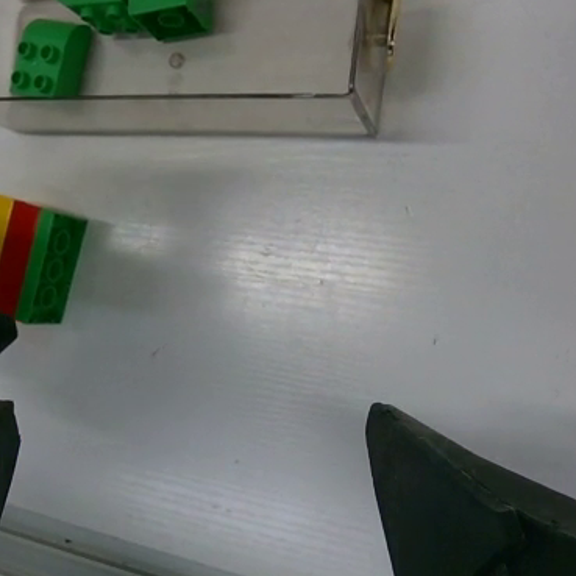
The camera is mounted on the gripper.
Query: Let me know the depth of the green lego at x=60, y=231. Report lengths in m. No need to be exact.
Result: approx. 0.34m
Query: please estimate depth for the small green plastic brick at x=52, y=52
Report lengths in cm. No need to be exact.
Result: approx. 33cm
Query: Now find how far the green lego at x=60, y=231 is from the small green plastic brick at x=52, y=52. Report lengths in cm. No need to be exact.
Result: approx. 10cm
